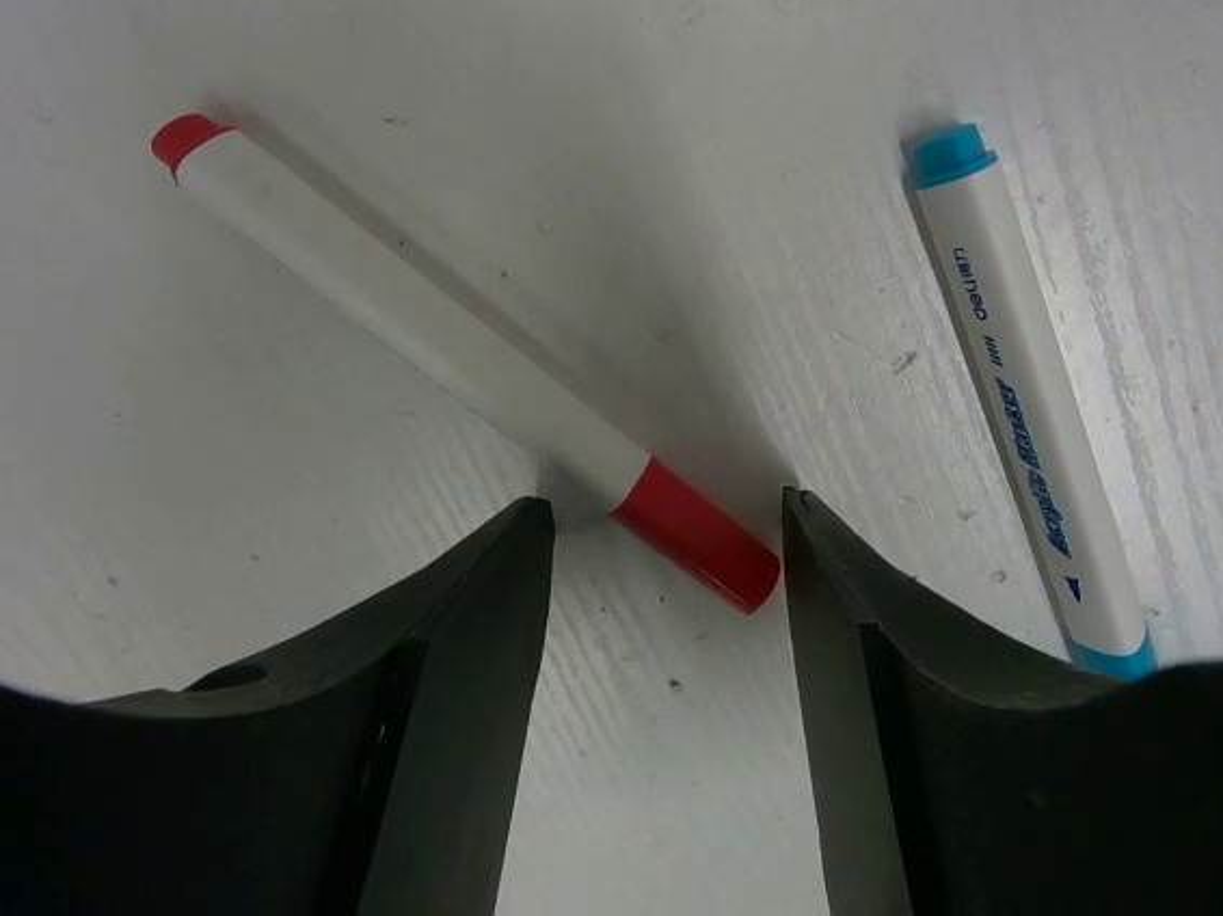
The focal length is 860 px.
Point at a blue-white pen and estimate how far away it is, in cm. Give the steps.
Pixel: (1020, 422)
Opposite edges: (989, 419), (1073, 389)
Size in the image = sqrt((1073 - 989)^2 + (419 - 389)^2) = 89 px
True size ≈ 1.4 cm
Depth = focal length * true size / size in the image = 860 * 1.4 / 89 = 13.5 cm
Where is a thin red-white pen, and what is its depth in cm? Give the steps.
Pixel: (413, 322)
Opposite edges: (167, 123), (774, 581)
Size in the image = sqrt((774 - 167)^2 + (581 - 123)^2) = 760 px
True size ≈ 12.5 cm
Depth = focal length * true size / size in the image = 860 * 12.5 / 760 = 14.1 cm
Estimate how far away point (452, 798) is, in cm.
9.1
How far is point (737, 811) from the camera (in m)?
0.167
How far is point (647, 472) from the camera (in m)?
0.146
